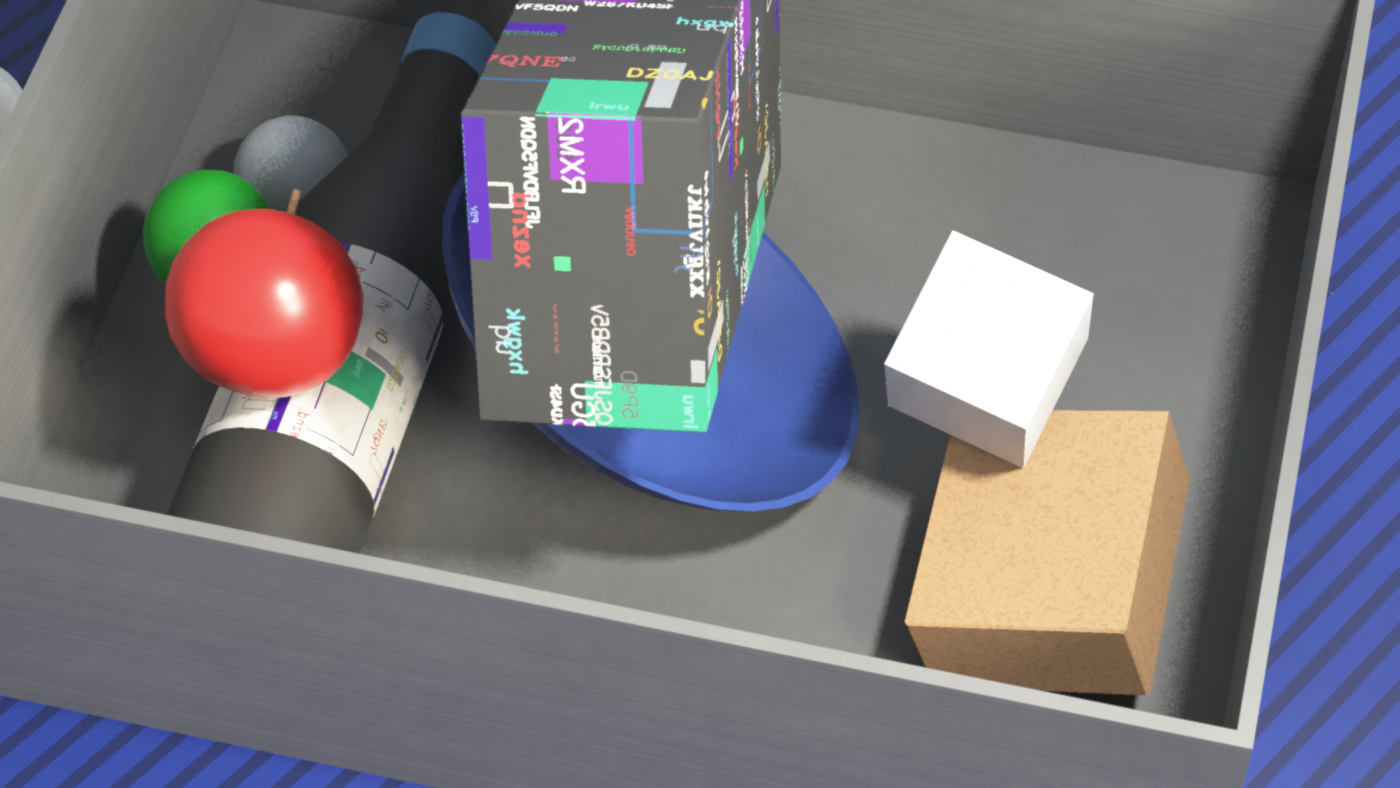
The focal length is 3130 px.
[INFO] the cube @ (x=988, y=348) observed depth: 93 centimeters.
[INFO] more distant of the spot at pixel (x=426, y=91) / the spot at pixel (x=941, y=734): The spot at pixel (x=426, y=91).
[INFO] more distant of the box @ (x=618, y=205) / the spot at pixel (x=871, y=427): The spot at pixel (x=871, y=427).
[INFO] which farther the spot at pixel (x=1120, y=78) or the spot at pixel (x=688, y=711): The spot at pixel (x=1120, y=78).
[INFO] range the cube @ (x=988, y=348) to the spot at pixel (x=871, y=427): 10 centimeters.
